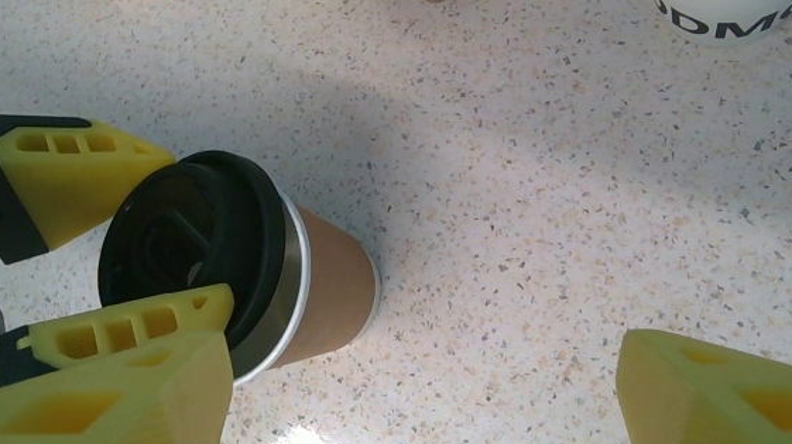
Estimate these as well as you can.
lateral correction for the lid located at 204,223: Left.
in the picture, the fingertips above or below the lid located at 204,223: Below.
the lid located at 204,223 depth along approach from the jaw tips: 0.110 metres.
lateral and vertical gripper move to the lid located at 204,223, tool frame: Left 0.083 metres, down 0.047 metres.
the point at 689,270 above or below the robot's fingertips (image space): Above.
